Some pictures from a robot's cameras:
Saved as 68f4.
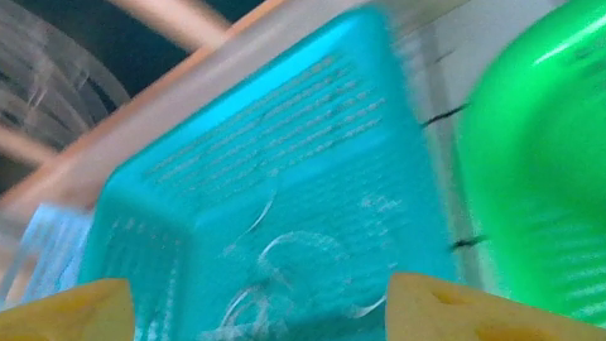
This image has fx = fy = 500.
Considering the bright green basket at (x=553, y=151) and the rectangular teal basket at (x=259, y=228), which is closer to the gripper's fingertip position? bright green basket
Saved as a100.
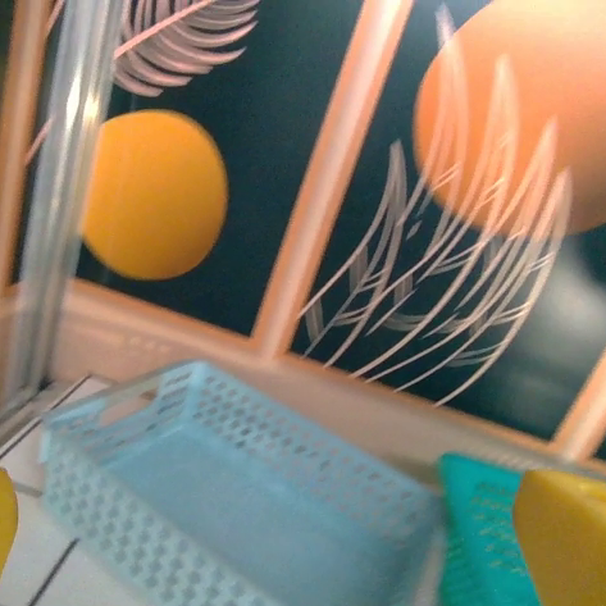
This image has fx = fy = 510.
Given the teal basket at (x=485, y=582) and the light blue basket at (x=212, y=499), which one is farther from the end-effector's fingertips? light blue basket
